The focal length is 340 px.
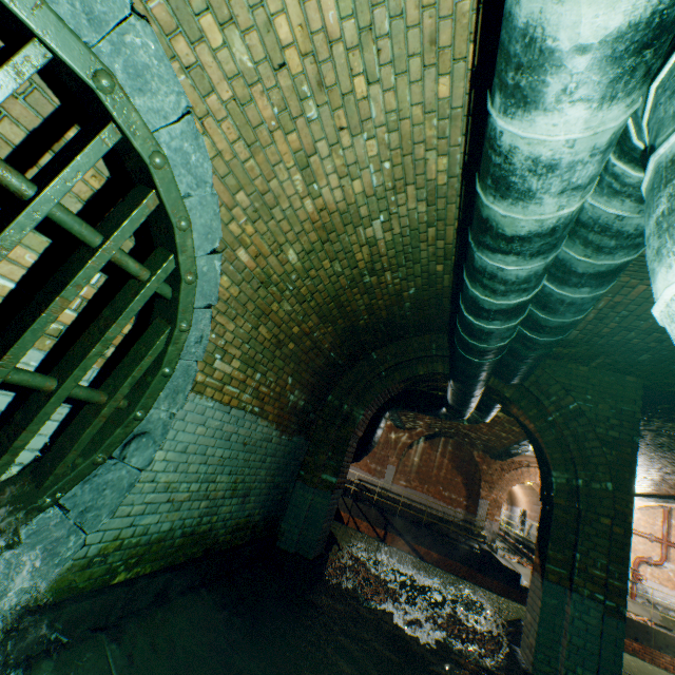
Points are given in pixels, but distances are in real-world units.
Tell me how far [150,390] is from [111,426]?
0.31 m

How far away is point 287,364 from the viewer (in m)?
4.51

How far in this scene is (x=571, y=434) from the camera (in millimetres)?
5051

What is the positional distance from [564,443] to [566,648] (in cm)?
251

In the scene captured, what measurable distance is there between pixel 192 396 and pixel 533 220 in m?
2.99

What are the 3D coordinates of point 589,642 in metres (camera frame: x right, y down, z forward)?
(3.11, 3.78, 4.18)

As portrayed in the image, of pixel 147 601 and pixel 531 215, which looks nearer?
pixel 531 215

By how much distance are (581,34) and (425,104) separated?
1.47 metres

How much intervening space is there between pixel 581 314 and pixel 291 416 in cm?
386

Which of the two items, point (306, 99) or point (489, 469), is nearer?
point (306, 99)

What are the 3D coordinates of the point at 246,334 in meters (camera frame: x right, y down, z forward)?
(-0.96, -0.03, 3.55)

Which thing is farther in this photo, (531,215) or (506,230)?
(506,230)

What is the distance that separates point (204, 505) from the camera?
370 cm

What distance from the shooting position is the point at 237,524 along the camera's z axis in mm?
4461

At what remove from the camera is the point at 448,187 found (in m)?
3.09

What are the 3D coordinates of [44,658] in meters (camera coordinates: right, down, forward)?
(-1.91, 2.09, 2.20)

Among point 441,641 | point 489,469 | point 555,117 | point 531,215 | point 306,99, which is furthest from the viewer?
point 489,469

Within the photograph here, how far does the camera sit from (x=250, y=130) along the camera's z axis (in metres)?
2.30

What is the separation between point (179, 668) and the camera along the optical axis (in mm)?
2830

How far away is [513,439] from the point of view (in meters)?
11.9

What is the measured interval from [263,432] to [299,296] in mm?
1918

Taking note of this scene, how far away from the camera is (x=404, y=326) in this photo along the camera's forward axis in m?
5.80

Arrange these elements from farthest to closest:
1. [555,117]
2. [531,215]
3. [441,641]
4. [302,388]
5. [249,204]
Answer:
1. [441,641]
2. [302,388]
3. [249,204]
4. [531,215]
5. [555,117]
